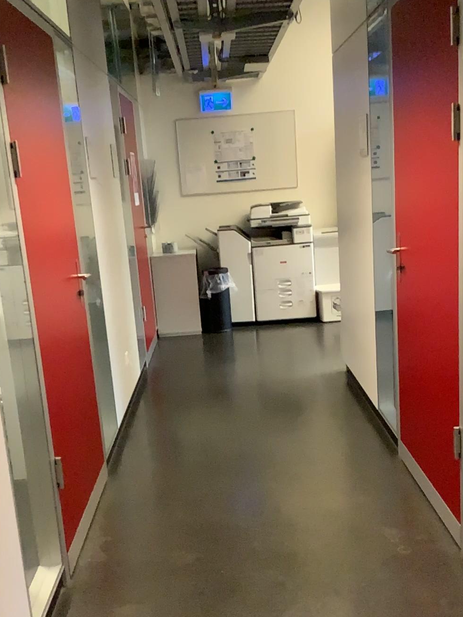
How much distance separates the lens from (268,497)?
3389 mm

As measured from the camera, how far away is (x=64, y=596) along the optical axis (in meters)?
2.67

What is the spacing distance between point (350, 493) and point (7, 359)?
1713mm

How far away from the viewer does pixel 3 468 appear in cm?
218

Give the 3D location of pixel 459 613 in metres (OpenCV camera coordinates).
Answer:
(0.74, 0.99, 2.41)

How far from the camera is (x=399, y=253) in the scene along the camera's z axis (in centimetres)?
330

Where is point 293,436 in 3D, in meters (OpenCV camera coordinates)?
(0.34, 0.71, 4.12)

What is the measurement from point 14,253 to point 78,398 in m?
0.94

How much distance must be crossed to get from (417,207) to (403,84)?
56cm

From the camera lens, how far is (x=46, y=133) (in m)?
3.08

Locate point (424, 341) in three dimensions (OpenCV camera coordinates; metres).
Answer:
(0.77, 0.13, 3.01)

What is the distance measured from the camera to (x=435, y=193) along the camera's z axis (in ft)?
9.26

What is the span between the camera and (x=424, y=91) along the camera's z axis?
9.55ft

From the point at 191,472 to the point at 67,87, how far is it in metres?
2.00

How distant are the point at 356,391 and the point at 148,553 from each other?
7.34 feet

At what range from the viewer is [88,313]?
144 inches

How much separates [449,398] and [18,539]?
5.37ft

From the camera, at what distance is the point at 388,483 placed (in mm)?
3456
